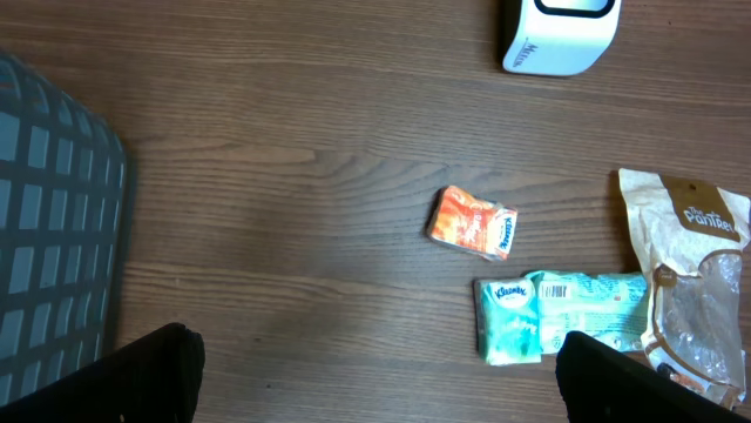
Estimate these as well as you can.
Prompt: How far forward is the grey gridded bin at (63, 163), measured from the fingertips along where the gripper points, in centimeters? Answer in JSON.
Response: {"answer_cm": 16.1}

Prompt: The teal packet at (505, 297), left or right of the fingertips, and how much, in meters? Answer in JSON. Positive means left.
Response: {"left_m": -0.116}

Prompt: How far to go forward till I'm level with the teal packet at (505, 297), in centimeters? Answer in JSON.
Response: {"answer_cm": 20.6}

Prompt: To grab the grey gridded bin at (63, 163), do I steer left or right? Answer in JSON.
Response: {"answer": "left"}

